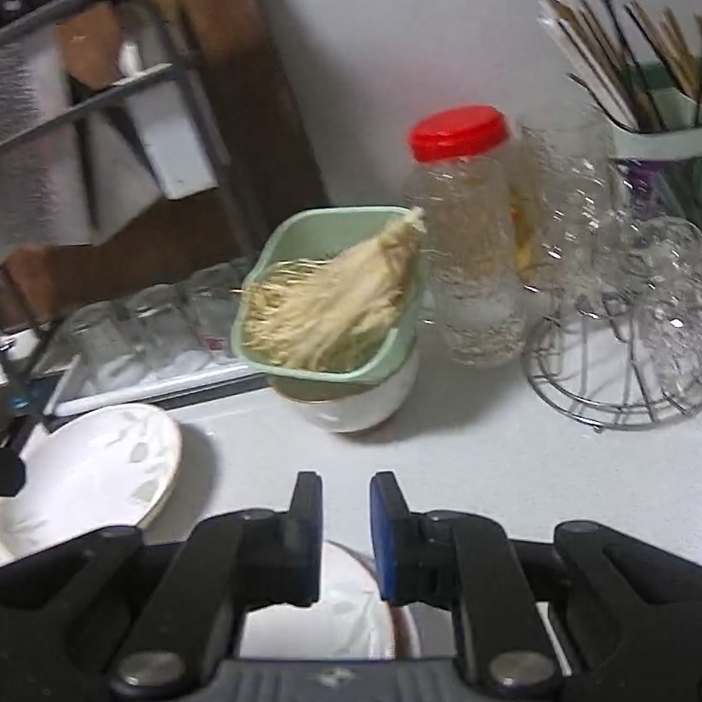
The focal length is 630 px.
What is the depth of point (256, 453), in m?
0.502
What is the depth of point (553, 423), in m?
0.433
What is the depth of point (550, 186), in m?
0.456
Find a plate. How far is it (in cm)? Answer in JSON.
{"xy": [108, 468], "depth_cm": 53.0}
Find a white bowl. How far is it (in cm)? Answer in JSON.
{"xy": [330, 406], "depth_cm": 42.8}
